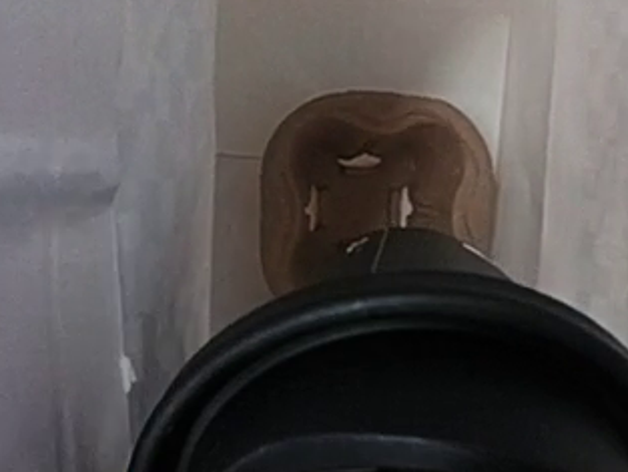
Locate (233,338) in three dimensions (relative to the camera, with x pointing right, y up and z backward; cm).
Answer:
(-1.0, -1.3, -8.7)

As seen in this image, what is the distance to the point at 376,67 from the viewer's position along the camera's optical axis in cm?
34.5

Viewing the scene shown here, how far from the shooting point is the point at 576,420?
0.079 m

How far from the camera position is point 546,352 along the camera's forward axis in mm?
85

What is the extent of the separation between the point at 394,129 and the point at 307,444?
253 mm

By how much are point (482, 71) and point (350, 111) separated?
0.092 m

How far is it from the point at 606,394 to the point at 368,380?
0.034 metres

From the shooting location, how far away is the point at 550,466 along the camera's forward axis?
2.74 inches

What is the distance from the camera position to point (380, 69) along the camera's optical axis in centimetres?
34.5

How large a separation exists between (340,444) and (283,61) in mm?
287

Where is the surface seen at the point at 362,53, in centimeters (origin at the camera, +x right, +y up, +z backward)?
(2.3, 9.3, -34.3)

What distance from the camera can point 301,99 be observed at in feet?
1.119

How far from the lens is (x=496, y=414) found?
0.075m

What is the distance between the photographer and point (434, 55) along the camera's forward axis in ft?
1.143

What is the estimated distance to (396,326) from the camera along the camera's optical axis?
0.277ft

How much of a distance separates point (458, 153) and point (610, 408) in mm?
236

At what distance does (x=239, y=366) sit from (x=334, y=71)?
274 millimetres

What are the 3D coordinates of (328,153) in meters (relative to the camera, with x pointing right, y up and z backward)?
(0.006, 0.037, -0.314)
